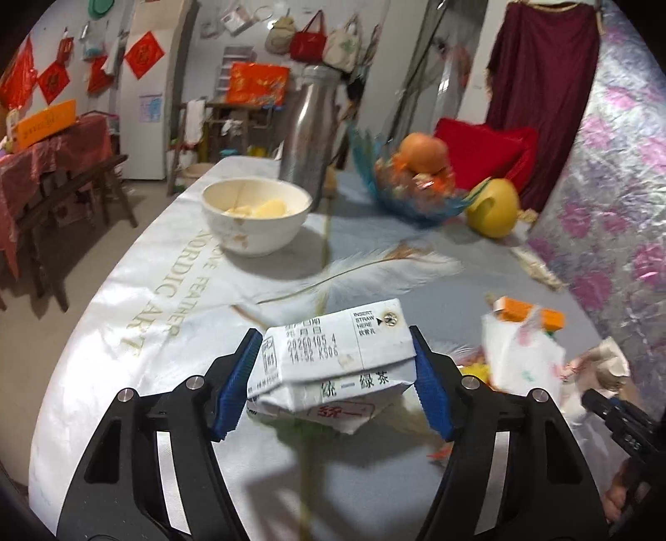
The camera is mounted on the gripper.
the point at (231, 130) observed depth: 1602 millimeters.
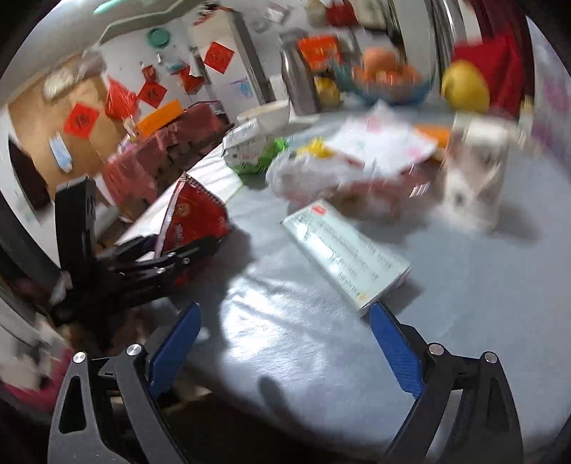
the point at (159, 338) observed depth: 72 millimeters.
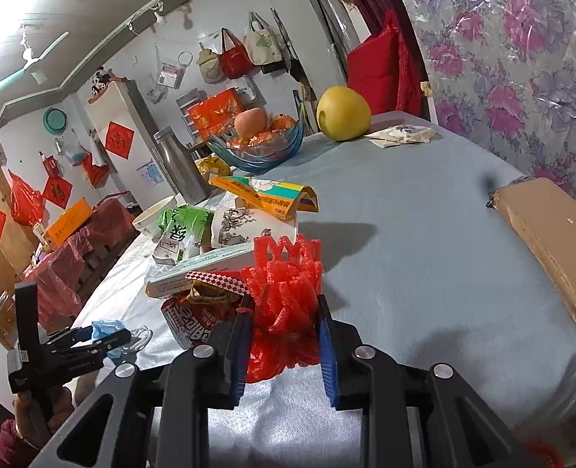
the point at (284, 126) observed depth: 591 millimeters.
